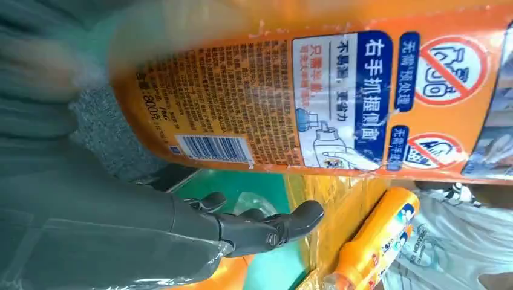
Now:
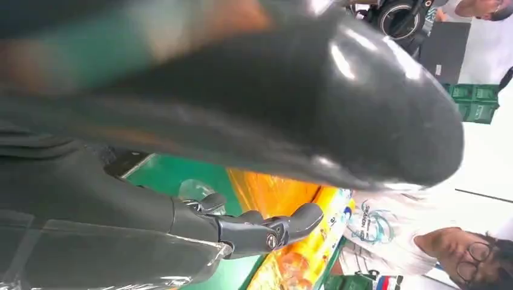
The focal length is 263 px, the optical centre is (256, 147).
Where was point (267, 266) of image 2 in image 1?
[308, 282]
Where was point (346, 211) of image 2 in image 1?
[402, 237]
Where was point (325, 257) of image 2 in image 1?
[371, 282]
